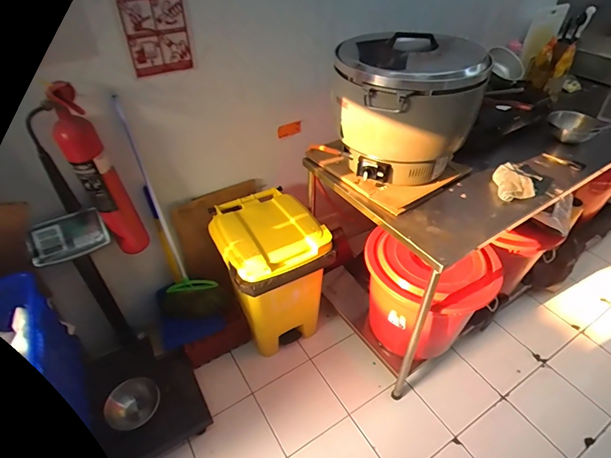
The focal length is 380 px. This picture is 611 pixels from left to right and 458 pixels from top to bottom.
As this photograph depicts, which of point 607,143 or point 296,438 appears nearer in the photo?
point 296,438

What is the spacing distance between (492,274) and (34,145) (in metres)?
1.503

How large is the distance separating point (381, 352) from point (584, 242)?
139.2cm

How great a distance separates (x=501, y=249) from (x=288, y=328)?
3.025ft

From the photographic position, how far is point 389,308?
1.508m

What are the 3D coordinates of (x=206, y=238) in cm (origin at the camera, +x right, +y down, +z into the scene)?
(-41.1, 4.1, 157.1)

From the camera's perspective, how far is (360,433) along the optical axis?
4.809ft

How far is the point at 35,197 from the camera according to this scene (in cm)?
107.1

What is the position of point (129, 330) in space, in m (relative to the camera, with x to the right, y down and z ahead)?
(-0.680, 0.392, 1.473)

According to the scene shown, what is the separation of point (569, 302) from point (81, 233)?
2.217 meters

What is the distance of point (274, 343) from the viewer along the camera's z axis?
1.661 meters

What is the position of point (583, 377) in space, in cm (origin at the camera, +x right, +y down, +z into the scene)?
(122.0, 65.2, 166.4)

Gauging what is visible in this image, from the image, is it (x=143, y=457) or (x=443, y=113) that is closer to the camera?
(x=443, y=113)

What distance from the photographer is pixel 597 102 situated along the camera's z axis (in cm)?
189.9

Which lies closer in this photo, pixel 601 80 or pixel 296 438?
pixel 296 438

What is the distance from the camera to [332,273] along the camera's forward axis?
6.846ft

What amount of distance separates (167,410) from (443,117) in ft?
4.387

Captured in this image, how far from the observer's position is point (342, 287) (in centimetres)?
207.7

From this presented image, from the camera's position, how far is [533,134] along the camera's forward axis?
1.562 meters

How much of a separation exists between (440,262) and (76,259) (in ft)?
3.674

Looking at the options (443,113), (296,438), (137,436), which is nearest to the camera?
(443,113)

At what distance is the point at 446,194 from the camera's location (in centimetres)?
129.7

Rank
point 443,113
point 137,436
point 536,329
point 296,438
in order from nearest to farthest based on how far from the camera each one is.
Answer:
point 443,113 → point 137,436 → point 296,438 → point 536,329
